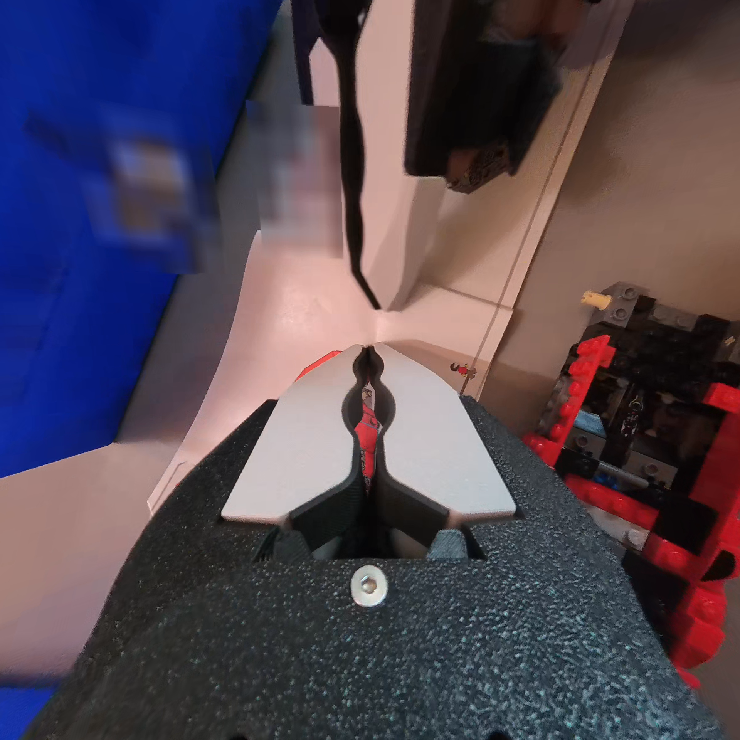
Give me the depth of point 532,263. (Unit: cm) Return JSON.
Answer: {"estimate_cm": 13.4}
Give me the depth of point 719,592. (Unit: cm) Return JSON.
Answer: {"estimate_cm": 9.5}
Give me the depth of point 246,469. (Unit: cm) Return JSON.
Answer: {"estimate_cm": 7.4}
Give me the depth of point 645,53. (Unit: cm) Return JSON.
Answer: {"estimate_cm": 12.8}
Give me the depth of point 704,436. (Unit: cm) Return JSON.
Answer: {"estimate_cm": 11.4}
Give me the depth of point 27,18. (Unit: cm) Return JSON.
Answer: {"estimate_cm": 8.5}
